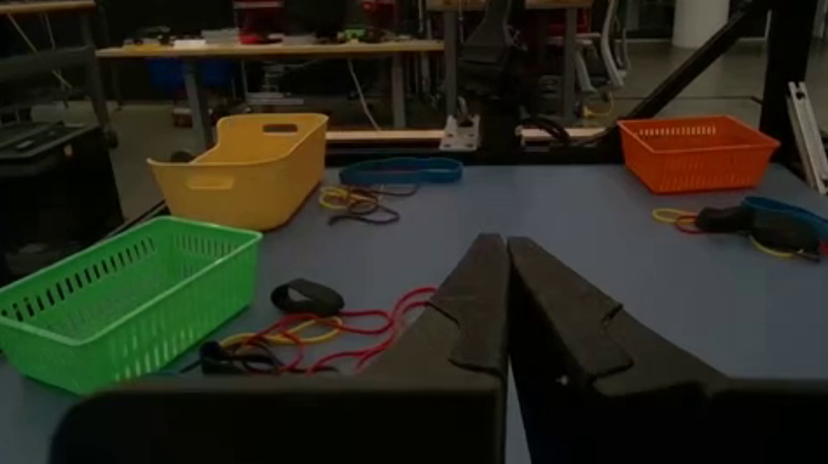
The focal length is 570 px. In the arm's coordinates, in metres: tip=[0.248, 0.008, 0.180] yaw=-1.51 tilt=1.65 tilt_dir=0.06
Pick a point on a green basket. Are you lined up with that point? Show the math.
Green basket: pixel (121, 293)
Where the gripper would land if it went straight down: below the picture
Gap right in the picture ≈ -0.280 m
Gap up in the picture ≈ 0.297 m
Picture right, in the arm's axes = (cos(yaw), sin(yaw)) = (cos(-1.51), sin(-1.51)) = (0.061, -0.998)
Picture up, in the arm's axes = (-sin(yaw), cos(yaw)) = (0.998, 0.061)
Move = gap right × picture right + gap up × picture up = -0.280 × (0.061, -0.998) + 0.297 × (0.998, 0.061) = (0.279, 0.298) m
New position = tip + move = (0.248, 0.008) + (0.279, 0.298) = (0.527, 0.306) m
Length of the move = √(0.279² + 0.298²) = 0.408 m
Lined up (within 0.02 m)? 0.408 ≥ 0.02, so no
